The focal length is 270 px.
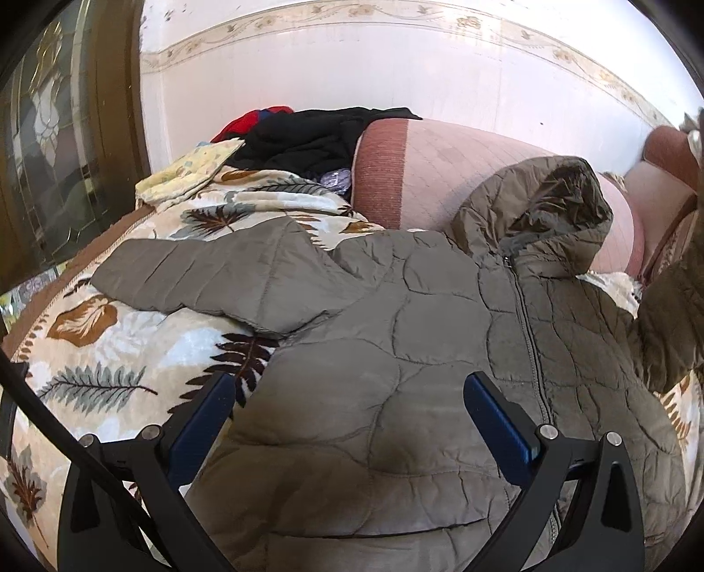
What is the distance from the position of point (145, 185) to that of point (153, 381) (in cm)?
65.2

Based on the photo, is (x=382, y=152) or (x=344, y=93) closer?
(x=382, y=152)

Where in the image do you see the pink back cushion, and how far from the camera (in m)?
(439, 175), 0.454 m

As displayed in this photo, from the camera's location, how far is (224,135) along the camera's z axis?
24.88 inches

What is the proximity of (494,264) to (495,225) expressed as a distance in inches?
2.43

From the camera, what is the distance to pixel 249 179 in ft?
1.714

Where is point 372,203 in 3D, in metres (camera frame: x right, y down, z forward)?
(0.043, -0.184, 0.518)

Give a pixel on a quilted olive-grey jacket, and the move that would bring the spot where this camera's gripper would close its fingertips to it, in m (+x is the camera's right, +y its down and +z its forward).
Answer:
(396,334), offset (0.042, 0.001, 0.111)

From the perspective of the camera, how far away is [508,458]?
6.5cm

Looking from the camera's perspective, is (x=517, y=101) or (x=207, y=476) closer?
(x=207, y=476)

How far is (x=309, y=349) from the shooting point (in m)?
0.224

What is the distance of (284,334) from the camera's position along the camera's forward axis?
238 millimetres

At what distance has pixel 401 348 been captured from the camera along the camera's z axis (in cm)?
23.0

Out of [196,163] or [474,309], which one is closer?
[474,309]

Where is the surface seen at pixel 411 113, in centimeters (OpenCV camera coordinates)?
(16.0, -47.9, 58.5)

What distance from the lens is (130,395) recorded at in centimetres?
18.5

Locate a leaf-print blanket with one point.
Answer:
[110, 352]

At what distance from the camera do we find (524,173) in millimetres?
311

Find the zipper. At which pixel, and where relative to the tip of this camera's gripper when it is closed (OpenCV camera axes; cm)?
(527,334), offset (20.0, 0.9, 12.5)

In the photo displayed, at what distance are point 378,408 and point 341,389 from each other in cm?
3.1

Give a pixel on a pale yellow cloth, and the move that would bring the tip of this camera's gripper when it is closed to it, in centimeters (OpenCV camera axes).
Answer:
(189, 171), offset (-40.8, -34.8, 41.7)

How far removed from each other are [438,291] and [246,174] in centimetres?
47.8
